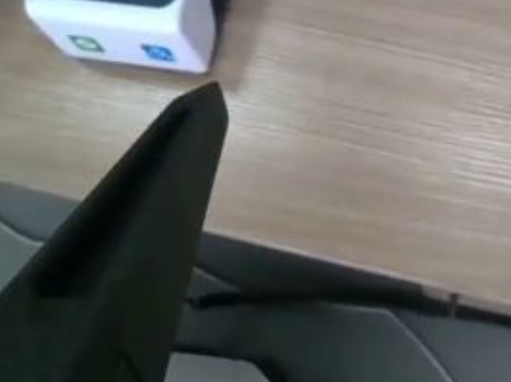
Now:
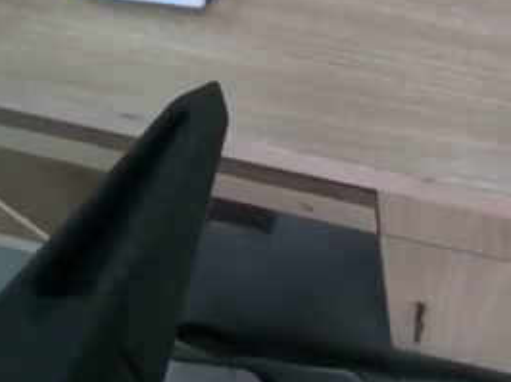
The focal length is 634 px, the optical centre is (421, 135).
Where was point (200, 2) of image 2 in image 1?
[203, 68]
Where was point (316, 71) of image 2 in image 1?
[335, 152]
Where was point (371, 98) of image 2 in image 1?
[398, 186]
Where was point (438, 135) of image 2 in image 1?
[473, 232]
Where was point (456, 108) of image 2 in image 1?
[492, 197]
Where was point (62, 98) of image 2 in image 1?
[65, 190]
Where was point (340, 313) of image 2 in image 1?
hidden
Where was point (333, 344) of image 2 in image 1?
[371, 286]
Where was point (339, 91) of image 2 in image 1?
[361, 177]
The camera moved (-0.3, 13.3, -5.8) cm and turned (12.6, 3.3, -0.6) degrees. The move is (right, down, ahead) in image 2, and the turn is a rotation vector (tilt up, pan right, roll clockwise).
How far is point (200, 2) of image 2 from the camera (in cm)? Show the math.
In image 1: (203, 68)
Lens distortion: small
With the camera's turn undone = (203, 68) rotated by (-12.6, -3.3, 0.6) degrees = (161, 206)
Parallax in y = 206 − 2 = 204 px
Pixels from centre = 206 − 135 = 71 px
Depth = (focal length × move down − pixels from centre × move ahead) / parallax = (634 × 13.3 − 71 × (-5.8)) / 204 = (8432.2 − (-411.8)) / 204 = 8844 / 204 = 43.4 cm
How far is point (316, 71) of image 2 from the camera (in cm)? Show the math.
In image 1: (335, 152)
Lens distortion: small
With the camera's turn undone = (335, 152) rotated by (-12.6, -3.3, 0.6) degrees = (293, 294)
Parallax in y = 294 − 71 = 223 px
Pixels from centre = 294 − 135 = 159 px
Depth = (focal length × move down − pixels from centre × move ahead) / parallax = (634 × 13.3 − 159 × (-5.8)) / 223 = (8432.2 − (-922.2)) / 223 = 9354.4 / 223 = 41.9 cm
